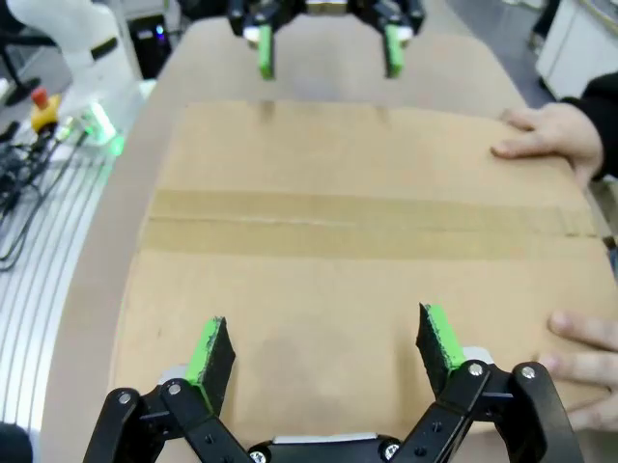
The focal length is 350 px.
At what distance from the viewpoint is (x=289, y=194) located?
22.3cm

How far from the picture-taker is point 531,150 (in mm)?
253

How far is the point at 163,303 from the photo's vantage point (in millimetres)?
180

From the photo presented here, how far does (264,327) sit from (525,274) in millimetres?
164

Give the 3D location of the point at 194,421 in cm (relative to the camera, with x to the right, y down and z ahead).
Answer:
(-3.0, 4.8, 8.1)

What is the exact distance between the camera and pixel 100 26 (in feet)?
1.356

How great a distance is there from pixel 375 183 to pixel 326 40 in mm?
440

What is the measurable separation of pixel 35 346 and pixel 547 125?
684 mm

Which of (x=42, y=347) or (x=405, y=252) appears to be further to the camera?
(x=42, y=347)

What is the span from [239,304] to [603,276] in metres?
0.253

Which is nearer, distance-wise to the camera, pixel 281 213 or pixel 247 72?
pixel 281 213

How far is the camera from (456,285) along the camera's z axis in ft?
0.627

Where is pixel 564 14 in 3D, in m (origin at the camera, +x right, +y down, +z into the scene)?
(1.704, -1.499, 1.546)

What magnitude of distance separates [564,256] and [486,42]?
118.11 inches

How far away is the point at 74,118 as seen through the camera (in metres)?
0.520

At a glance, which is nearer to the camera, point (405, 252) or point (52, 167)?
point (405, 252)

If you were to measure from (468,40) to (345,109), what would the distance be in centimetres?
54.9

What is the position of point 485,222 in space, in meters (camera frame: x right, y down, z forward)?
(0.118, -0.011, 0.217)

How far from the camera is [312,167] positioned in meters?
0.237

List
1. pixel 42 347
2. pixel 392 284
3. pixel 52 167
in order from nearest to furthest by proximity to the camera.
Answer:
1. pixel 392 284
2. pixel 42 347
3. pixel 52 167

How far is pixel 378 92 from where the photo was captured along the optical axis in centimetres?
46.4

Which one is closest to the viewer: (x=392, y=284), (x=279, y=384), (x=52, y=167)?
(x=279, y=384)

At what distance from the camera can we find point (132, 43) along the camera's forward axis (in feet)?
4.328
